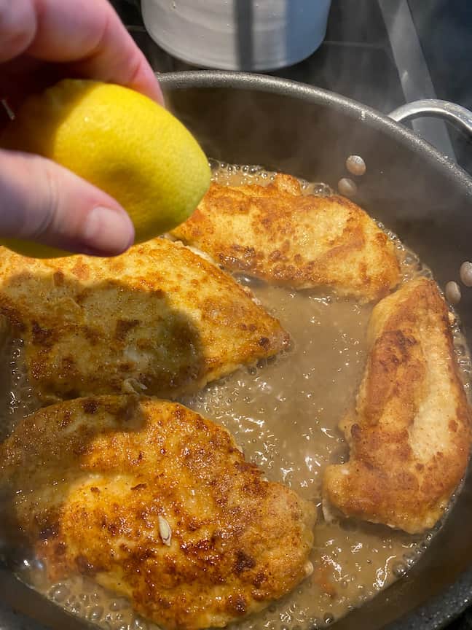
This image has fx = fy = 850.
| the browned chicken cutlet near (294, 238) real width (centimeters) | 6.1 |
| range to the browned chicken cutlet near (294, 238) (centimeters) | 50.8 |
